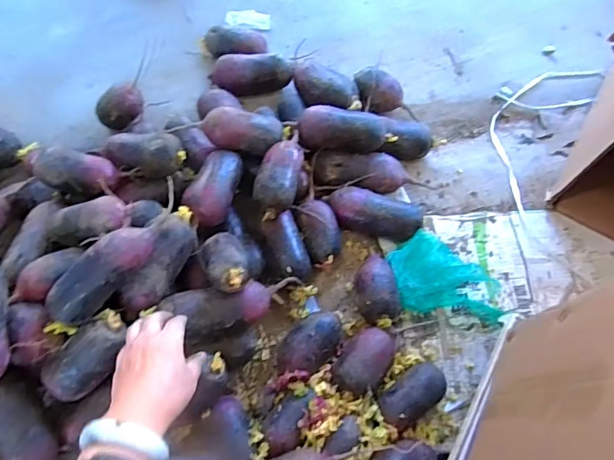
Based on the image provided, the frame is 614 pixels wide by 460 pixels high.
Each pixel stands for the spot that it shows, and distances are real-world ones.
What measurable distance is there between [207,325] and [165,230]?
13.9 cm

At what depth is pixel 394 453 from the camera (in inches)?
22.42

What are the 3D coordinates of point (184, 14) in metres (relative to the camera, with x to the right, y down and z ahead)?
(-0.242, -0.423, 0.921)

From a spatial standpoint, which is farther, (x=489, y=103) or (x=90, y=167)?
(x=489, y=103)

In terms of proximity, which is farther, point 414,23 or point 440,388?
point 414,23

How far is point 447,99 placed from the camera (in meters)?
0.898

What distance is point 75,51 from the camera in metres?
0.870

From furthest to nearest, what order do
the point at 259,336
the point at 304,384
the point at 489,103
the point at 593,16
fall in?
the point at 593,16
the point at 489,103
the point at 259,336
the point at 304,384

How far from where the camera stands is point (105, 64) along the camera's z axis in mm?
872

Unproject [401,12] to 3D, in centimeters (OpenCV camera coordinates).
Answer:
(18.9, -43.8, 96.4)

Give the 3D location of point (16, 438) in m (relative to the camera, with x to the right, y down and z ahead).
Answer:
(-0.337, 0.242, 0.532)

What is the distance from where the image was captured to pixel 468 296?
2.383ft

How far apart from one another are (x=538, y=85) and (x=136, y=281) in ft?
2.648

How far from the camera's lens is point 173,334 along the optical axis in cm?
46.8

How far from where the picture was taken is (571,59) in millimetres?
946

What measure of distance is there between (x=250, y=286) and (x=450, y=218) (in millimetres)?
365

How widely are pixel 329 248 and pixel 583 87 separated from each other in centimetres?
61.8

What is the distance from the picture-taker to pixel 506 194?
80.8 cm

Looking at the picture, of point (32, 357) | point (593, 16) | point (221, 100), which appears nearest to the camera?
point (32, 357)

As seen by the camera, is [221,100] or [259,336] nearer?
[259,336]

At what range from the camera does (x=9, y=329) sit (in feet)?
1.707

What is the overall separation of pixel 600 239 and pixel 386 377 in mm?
413

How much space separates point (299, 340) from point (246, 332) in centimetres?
7.2
